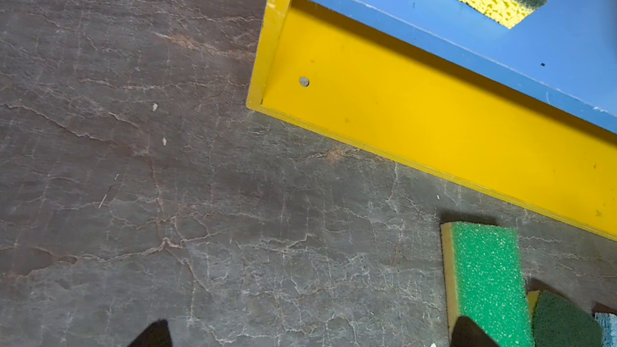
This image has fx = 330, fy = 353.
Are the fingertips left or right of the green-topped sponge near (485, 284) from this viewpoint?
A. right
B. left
B
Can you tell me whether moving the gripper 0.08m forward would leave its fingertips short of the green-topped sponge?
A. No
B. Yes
B
